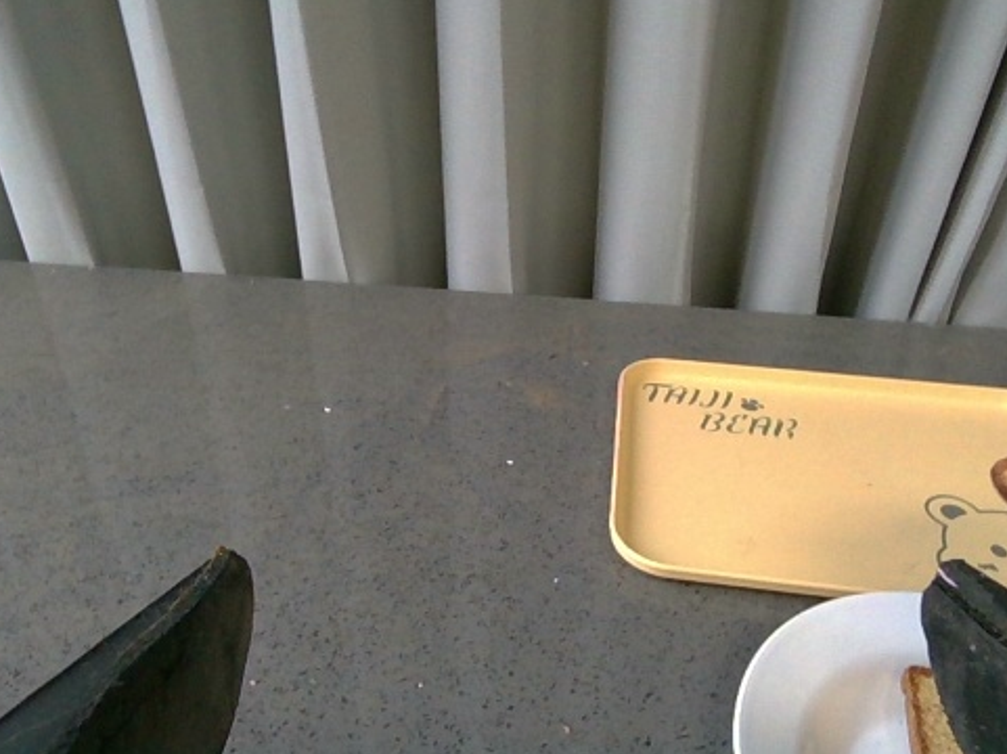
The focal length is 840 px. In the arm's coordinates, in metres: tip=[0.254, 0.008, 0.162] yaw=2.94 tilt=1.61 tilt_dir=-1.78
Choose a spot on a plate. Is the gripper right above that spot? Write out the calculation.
Plate: at (821, 750)
Going straight down, the gripper lands: below the image
Offset right in the image ≈ 0.132 m
Offset up in the image ≈ 0.160 m
Image right, in the arm's axes = (cos(yaw), sin(yaw)) = (cos(2.94), sin(2.94)) = (-0.980, 0.200)
Image up, in the arm's axes = (-sin(yaw), cos(yaw)) = (-0.200, -0.980)
Move = offset right × image right + offset up × image up = 0.132 × (-0.980, 0.200) + 0.160 × (-0.200, -0.980) = (-0.161, -0.130) m
New position = tip + move = (0.254, 0.008) + (-0.161, -0.130) = (0.093, -0.122) m
Length of the move = √((-0.161)² + (-0.130)²) = 0.207 m
Lined up (within 0.02 m)? 0.207 ≥ 0.02, so no
